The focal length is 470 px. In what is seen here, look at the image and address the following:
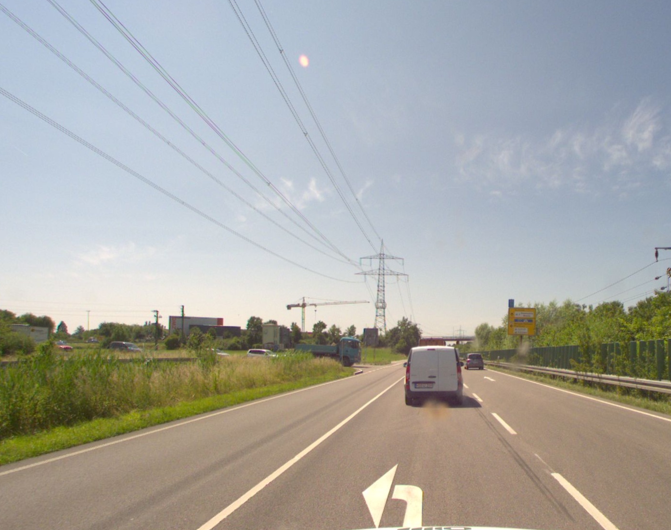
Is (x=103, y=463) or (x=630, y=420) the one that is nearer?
(x=103, y=463)

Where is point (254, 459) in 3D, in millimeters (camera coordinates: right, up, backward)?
(-1182, -2867, -6951)

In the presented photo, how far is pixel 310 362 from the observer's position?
35240 millimetres

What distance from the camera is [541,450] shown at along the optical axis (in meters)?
6.42

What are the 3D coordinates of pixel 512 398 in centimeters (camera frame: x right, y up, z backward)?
(595, -433, -1445)

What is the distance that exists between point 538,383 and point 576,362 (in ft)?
8.03

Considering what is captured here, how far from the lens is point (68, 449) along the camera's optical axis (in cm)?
850

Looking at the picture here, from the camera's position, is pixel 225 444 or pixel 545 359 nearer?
pixel 225 444

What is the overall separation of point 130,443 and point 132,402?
535 centimetres

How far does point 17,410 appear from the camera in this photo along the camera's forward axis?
10.3 metres

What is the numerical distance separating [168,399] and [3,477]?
9071mm

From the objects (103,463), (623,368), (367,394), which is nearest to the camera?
(103,463)

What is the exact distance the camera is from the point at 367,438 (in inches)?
320

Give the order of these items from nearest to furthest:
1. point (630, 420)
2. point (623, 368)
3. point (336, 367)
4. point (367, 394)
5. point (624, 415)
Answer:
point (630, 420)
point (624, 415)
point (623, 368)
point (367, 394)
point (336, 367)

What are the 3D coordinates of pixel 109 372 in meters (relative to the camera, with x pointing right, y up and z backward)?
(-5.61, -2.79, -12.98)

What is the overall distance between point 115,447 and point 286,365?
72.0 ft

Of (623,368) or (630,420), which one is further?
(623,368)

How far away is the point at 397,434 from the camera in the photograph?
27.5 ft

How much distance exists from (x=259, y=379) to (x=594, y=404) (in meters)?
15.5

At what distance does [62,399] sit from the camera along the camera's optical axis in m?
11.4

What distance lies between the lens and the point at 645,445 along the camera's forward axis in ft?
20.6

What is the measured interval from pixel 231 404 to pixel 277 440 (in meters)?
7.00

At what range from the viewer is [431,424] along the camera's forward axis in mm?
9472
